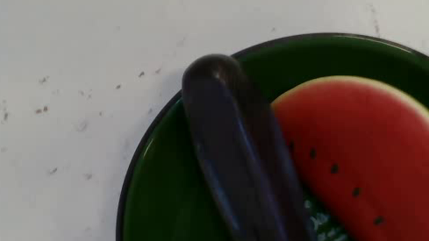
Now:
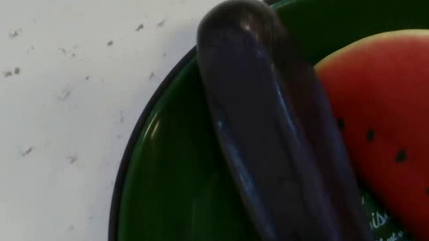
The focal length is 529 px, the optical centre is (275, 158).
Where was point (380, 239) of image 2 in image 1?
[323, 233]
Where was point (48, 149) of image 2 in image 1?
[70, 169]
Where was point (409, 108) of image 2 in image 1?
[338, 133]
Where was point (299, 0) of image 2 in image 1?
[261, 54]
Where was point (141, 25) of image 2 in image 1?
[142, 73]
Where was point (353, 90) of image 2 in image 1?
[300, 121]
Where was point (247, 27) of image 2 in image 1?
[217, 76]
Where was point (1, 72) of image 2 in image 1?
[33, 110]
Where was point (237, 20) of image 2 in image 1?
[210, 71]
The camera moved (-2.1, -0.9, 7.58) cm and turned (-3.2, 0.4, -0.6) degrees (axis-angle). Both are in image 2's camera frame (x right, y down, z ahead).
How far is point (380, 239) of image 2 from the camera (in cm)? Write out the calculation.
Same point in image 1: (323, 233)
Lens distortion: small
Corrected for the turn = (323, 233) rotated by (3.2, -0.4, 0.6) degrees = (318, 204)
Parallax in x = 318 - 380 = -62 px
Pixels from centre = 318 - 275 = 43 px
Depth = (focal length * move right - pixels from centre * move ahead) / parallax = (529 * (-2.1) - 43 * 7.58) / (-62) = (-1110.9 - 325.94) / (-62) = -1436.84 / (-62) = 23.2 cm
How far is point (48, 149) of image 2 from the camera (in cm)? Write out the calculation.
Same point in image 1: (70, 169)
Lens distortion: small
Corrected for the turn = (70, 169) rotated by (3.2, -0.4, 0.6) degrees = (66, 137)
Parallax in x = 66 - 48 = 18 px
Pixels from centre = 66 - 275 = -209 px
Depth = (focal length * move right - pixels from centre * move ahead) / parallax = (529 * (-2.1) - (-209) * 7.58) / 18 = (-1110.9 - (-1584.22)) / 18 = 473.32 / 18 = 26.3 cm
